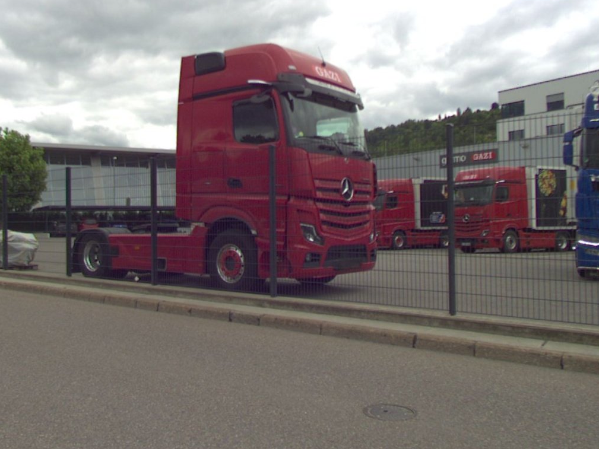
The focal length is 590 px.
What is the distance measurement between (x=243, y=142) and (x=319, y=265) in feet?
7.06

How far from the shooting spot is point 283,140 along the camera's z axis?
8.64 metres

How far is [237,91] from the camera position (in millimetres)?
9066

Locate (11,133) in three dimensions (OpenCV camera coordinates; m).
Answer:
(-24.49, -7.51, 47.72)

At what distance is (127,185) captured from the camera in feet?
32.9

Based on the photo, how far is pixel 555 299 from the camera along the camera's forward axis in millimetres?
8948

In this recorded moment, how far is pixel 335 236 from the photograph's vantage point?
29.4 ft

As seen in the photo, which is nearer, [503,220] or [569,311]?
[569,311]

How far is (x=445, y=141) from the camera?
22.2ft

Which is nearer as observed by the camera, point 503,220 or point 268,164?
point 268,164

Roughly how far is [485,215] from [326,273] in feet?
64.8

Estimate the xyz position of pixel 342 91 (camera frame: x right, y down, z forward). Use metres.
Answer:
(0.68, -2.11, 9.71)

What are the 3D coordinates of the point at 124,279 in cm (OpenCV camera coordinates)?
(-351, 109, 1163)

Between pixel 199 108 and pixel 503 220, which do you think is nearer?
pixel 199 108

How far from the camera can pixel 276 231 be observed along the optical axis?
8647mm

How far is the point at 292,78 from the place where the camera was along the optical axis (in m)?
8.86

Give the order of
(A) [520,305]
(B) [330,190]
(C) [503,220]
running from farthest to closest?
(C) [503,220]
(B) [330,190]
(A) [520,305]

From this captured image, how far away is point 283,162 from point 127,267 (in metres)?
3.84

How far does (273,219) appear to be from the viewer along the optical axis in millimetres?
8684

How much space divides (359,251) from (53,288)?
5.51 meters

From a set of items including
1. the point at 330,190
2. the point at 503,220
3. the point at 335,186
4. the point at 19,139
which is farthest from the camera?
the point at 19,139

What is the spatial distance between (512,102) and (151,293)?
7930cm

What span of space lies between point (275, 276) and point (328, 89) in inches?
120
